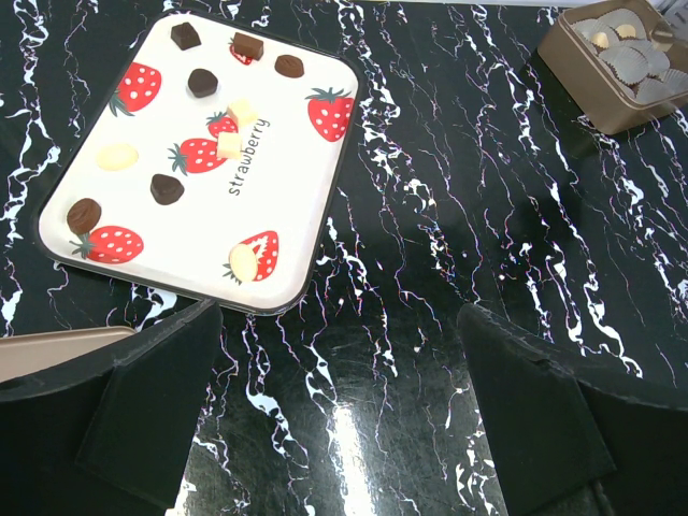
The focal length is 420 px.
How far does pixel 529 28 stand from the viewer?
2.156 ft

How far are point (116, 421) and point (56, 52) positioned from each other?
1.830 ft

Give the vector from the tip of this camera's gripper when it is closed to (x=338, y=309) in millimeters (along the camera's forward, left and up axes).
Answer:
(275, 6, -28)

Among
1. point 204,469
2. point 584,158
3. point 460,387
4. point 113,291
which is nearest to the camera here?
point 204,469

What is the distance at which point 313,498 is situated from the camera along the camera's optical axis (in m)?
0.357

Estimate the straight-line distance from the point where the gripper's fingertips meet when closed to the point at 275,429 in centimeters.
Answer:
26.4

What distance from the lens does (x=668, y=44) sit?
64.2 cm

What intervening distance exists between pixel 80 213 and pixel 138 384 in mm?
381

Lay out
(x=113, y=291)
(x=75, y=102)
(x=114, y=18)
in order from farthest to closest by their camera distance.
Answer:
(x=114, y=18), (x=75, y=102), (x=113, y=291)

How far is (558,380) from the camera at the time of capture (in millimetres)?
83

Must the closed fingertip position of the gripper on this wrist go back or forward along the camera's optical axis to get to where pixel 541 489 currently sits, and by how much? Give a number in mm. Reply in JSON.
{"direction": "back", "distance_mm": 59}

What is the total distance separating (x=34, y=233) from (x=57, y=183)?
5.7cm

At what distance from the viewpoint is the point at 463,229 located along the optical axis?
490 millimetres

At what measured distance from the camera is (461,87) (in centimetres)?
57.7

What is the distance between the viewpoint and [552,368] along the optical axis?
0.088 m

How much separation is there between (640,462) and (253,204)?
0.420 m

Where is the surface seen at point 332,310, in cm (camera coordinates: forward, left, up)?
(42.3, 1.3, -4.8)

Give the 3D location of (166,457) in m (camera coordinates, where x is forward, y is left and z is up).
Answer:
(0.106, 0.046, -0.050)

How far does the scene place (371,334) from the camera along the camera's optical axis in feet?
1.380

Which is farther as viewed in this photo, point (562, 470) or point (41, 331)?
point (41, 331)

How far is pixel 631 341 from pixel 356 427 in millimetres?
336

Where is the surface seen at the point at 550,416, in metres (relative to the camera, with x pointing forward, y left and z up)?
(0.086, -0.042, -0.032)

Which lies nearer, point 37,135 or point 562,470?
point 562,470

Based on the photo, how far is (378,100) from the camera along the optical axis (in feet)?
1.770

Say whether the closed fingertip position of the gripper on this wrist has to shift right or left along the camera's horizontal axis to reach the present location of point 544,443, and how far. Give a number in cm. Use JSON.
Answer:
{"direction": "right", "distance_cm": 4.4}

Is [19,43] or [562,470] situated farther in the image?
[19,43]

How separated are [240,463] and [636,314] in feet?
1.537
